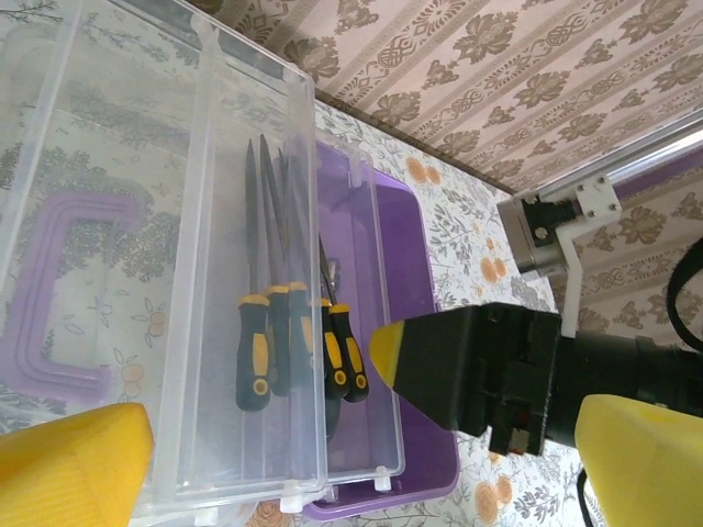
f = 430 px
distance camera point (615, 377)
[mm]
about 181 millimeters
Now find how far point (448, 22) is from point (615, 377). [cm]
about 40.1 centimeters
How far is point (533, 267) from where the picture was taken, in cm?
about 21.6 centimeters
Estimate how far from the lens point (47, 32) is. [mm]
about 298 millimeters
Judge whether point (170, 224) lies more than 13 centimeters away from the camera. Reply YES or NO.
YES
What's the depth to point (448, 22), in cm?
about 44.5 centimeters
